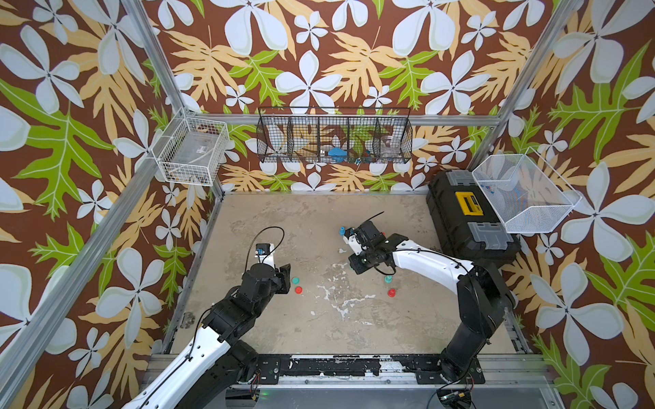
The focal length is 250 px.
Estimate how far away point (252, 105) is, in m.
0.92
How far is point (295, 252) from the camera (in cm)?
102.7
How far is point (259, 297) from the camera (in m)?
0.56
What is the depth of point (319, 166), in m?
1.15
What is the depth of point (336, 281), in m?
0.95
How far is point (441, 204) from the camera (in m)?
1.03
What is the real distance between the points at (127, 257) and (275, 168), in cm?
66.3
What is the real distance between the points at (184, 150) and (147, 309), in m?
0.53
